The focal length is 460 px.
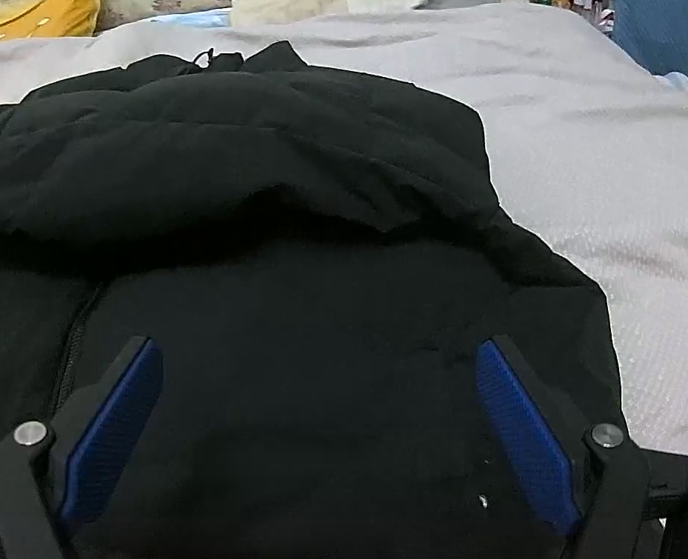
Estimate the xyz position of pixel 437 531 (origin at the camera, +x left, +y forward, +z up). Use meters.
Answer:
(-0.040, 0.169, -0.107)

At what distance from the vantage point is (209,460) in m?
0.184

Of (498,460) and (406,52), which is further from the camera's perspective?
(406,52)

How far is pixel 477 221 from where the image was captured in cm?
25.9

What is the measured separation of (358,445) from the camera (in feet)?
0.642

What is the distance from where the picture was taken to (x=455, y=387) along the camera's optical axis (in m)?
0.219

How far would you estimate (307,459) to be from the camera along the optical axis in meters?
0.188

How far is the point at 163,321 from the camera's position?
9.12 inches

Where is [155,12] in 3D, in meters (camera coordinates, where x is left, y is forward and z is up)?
(0.486, 0.964, 0.684)

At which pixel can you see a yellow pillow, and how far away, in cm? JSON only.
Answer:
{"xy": [26, 22], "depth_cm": 76.8}

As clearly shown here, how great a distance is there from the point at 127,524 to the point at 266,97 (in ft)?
0.790

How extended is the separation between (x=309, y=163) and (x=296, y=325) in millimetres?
88

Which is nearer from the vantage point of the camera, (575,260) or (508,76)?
(575,260)

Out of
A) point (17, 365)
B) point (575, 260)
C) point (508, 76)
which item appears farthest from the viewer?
point (508, 76)

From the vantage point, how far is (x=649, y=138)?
17.27 inches

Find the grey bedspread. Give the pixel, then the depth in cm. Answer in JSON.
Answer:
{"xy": [657, 189], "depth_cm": 37.1}

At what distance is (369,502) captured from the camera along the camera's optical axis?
0.177 m

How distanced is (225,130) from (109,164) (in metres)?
0.070

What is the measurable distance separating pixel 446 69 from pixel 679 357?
1.504ft

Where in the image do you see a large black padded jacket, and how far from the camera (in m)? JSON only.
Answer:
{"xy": [263, 249], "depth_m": 0.261}
